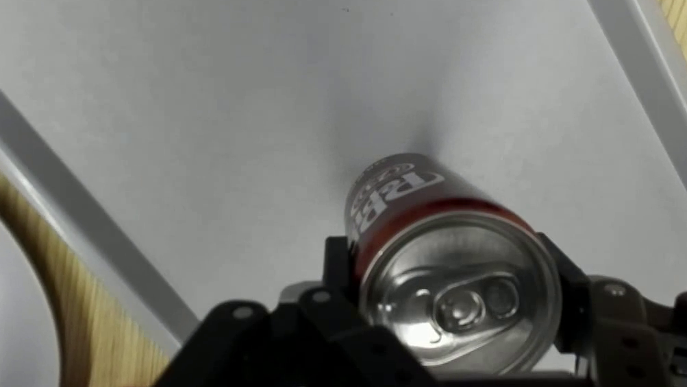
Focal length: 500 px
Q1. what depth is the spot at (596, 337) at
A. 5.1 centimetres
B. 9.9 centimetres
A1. B. 9.9 centimetres

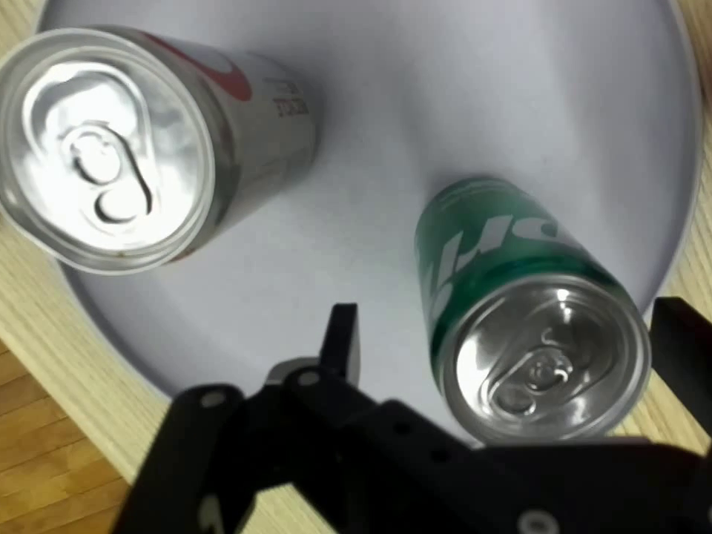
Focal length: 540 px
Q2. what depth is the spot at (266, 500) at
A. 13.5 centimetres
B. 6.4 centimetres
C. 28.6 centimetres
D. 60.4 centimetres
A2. C. 28.6 centimetres

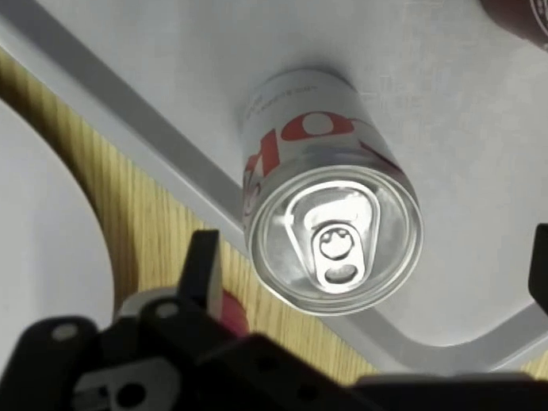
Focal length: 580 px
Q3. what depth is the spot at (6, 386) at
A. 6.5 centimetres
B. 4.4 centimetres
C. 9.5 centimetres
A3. C. 9.5 centimetres

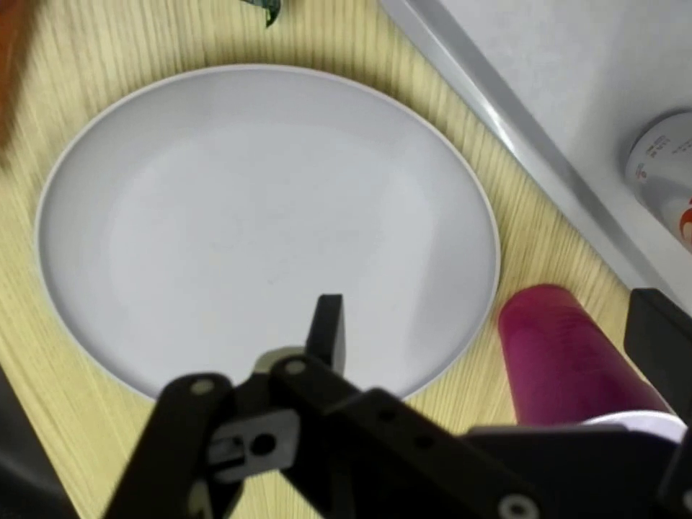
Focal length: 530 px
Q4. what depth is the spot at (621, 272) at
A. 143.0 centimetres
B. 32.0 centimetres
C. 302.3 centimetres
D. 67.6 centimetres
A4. B. 32.0 centimetres

